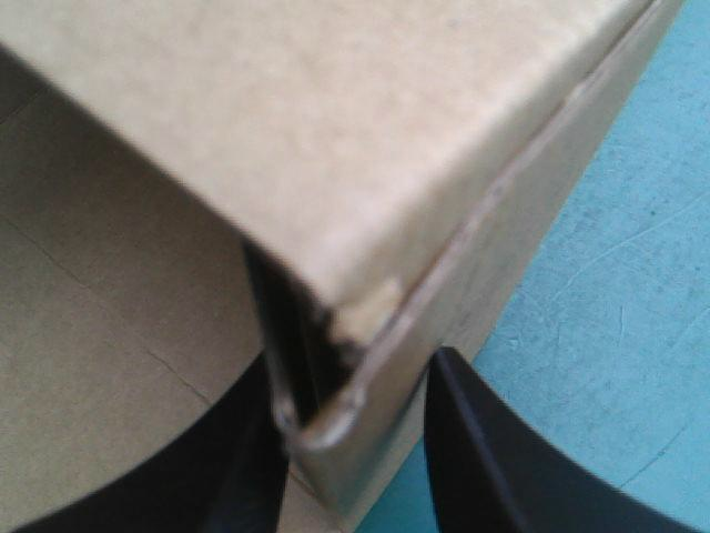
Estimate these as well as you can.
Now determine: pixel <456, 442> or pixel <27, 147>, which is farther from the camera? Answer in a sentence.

I think pixel <27, 147>.

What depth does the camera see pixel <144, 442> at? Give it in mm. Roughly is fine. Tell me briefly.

Looks like 240 mm.

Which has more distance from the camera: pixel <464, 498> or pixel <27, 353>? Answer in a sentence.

Pixel <27, 353> is further.

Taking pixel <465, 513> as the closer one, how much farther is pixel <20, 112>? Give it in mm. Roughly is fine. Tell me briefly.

By about 228 mm.

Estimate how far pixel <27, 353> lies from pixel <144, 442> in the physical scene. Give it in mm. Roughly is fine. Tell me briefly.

About 76 mm, straight-line.

